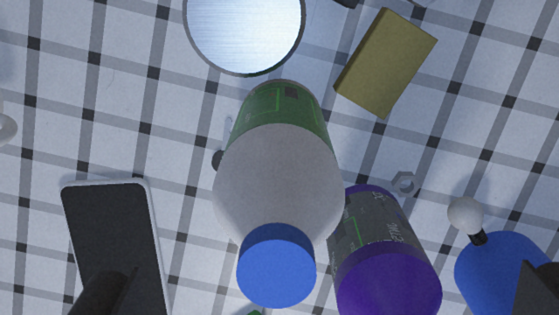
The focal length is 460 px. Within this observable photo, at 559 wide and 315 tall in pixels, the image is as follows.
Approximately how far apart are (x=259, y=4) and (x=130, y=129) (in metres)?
0.151

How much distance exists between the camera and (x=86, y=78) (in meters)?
0.359

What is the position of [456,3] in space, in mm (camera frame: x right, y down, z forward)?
(131, -113, 338)

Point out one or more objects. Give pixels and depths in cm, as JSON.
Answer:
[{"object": "key", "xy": [219, 152], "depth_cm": 37.6}, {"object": "phone", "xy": [116, 234], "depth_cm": 39.8}, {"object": "bottle", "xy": [278, 192], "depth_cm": 19.4}, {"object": "block", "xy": [384, 63], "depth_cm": 33.1}, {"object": "nut", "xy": [410, 188], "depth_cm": 38.4}, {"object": "bulb", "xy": [468, 219], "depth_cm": 36.7}]

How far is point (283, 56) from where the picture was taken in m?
0.317

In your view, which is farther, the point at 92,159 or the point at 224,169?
the point at 92,159

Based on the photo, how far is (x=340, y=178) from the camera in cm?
22.4

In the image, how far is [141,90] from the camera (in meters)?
0.362

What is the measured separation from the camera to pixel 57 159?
0.383m

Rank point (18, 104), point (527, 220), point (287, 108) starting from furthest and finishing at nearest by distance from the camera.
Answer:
point (527, 220) → point (18, 104) → point (287, 108)

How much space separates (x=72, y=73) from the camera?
0.358m

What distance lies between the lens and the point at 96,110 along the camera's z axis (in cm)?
36.8

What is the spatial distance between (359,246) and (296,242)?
0.149 meters

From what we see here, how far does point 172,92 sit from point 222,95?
0.039 m

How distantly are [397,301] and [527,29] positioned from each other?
0.228 m

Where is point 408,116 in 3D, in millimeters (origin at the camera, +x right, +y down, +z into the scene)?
(104, -33, 367)

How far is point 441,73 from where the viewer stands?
35.5cm
